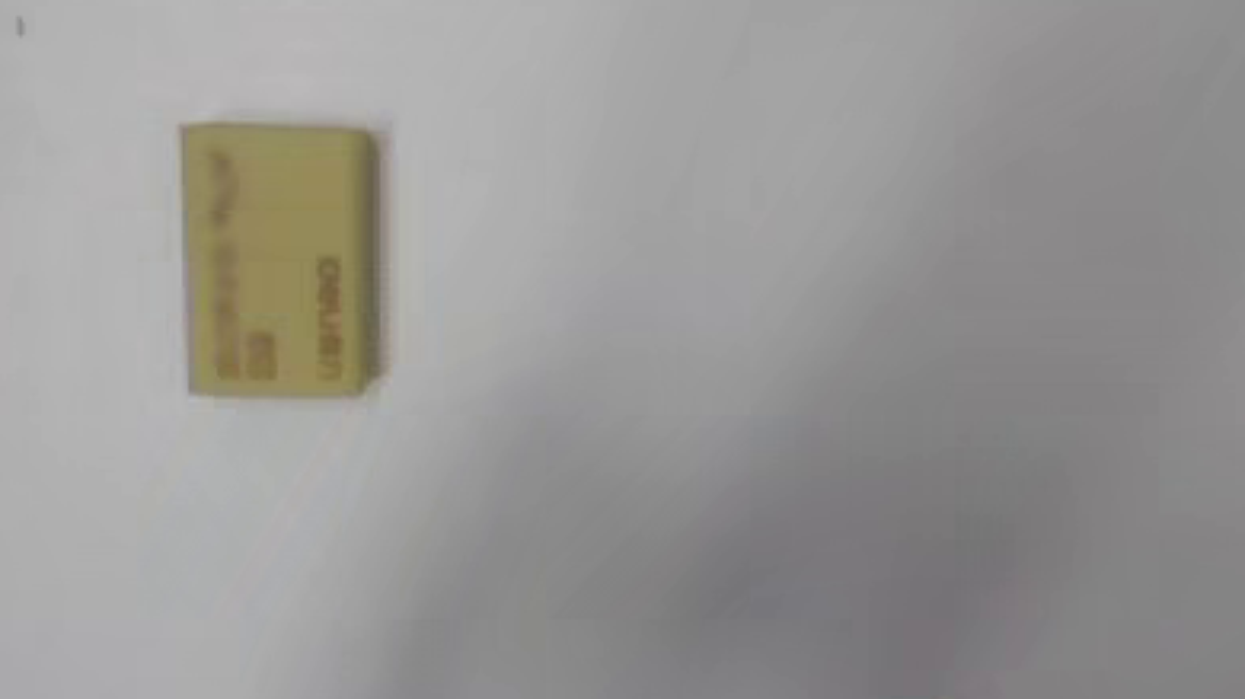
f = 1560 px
Q1. Planning a pinch grasp: is the yellow eraser at pixel 279,199 narrower than the 3.5 cm finger gap?
1: No
2: Yes
A1. 2

Q2. The yellow eraser at pixel 279,199, length end to end?
1: 3 cm
2: 6 cm
A2. 1

